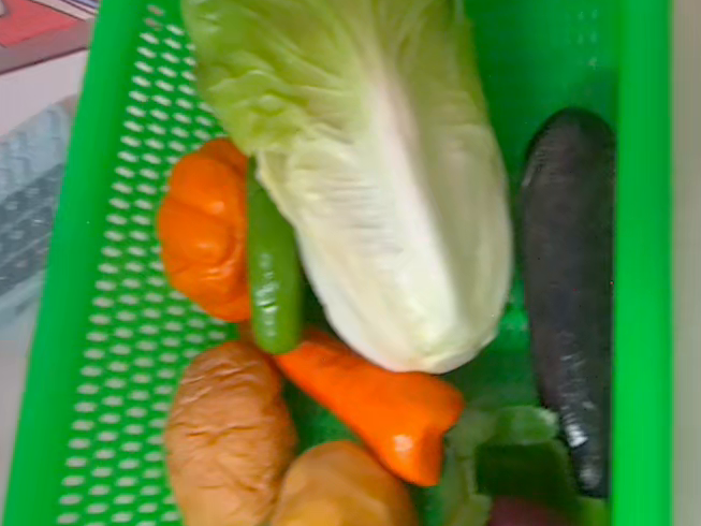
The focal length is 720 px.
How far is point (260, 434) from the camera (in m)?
0.314
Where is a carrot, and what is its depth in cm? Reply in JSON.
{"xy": [402, 411], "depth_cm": 28.7}
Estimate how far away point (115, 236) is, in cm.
33.5
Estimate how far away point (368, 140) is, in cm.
26.4
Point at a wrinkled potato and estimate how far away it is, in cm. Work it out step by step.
Position in the image: (230, 438)
Edge pixels: (166, 461), (294, 429)
Apparent size = sqrt((294 - 166)^2 + (461 - 429)^2) = 132 px
Actual size ≈ 5.6 cm
Distance from the camera = focal length * actual size / apparent size = 720 * 5.6 / 132 = 30.5 cm
